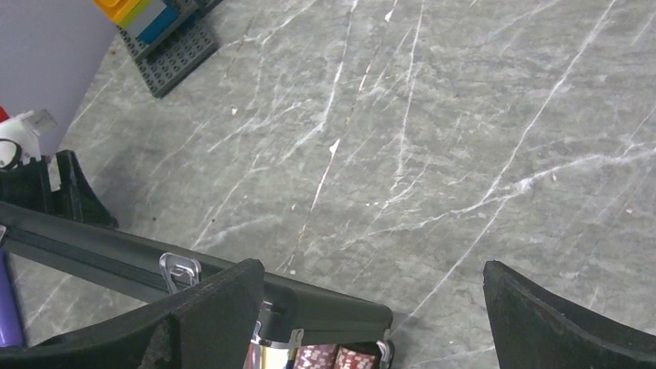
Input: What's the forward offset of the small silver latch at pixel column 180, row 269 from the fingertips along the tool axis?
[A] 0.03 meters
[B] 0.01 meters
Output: A
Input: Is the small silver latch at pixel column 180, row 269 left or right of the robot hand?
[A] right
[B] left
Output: B
